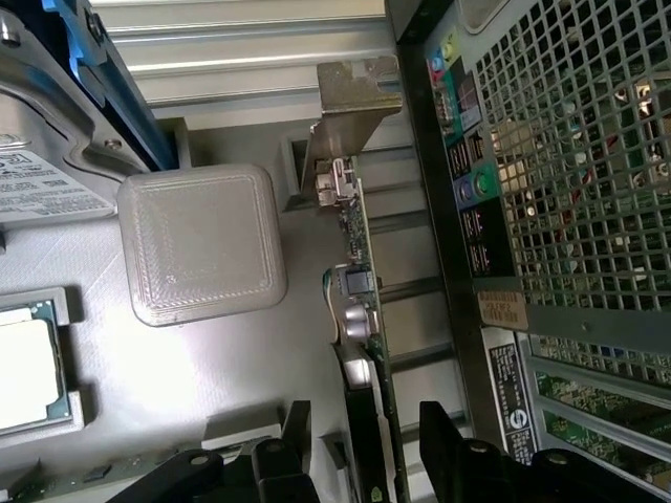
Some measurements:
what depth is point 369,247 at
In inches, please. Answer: 5.1 in
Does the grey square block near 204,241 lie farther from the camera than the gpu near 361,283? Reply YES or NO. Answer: NO
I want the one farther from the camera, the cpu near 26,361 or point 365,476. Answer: the cpu near 26,361
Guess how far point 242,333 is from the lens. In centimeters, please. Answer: 20.7 cm
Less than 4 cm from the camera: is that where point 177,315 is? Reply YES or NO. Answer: NO
